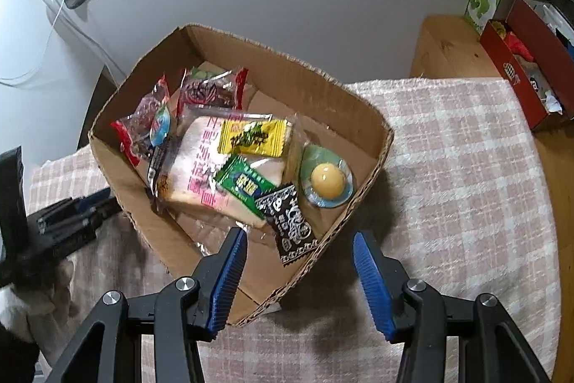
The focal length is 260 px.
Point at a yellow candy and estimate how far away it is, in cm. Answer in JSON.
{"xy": [328, 179], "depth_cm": 19.3}
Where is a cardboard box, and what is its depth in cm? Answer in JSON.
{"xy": [339, 120], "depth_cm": 20.6}
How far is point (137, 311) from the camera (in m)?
0.063
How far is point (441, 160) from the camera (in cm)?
20.6
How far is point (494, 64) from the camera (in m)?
0.494
